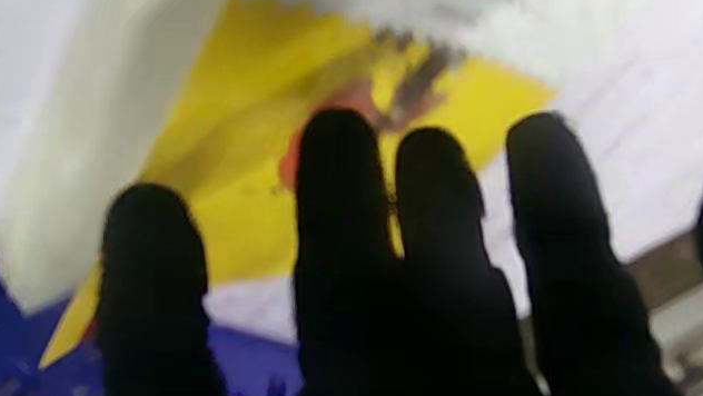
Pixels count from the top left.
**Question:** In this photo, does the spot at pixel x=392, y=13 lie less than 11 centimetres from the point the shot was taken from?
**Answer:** No.

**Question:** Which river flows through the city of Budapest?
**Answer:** The Danube flows through Budapest.

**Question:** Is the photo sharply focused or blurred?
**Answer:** The photo is noticeably blurred.

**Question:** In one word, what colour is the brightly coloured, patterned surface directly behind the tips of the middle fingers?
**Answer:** Yellow

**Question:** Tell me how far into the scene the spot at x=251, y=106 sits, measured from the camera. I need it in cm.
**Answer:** Around 17.4 centimetres.

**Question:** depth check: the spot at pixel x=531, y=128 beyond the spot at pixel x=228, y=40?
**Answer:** No.

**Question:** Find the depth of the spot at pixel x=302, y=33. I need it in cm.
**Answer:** Around 16.2 centimetres.

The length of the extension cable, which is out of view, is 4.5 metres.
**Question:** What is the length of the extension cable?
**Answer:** 4.5 metres

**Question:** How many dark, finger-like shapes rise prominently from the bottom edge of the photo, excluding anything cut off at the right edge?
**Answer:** Four dark, finger-like shapes rise from the bottom edge.

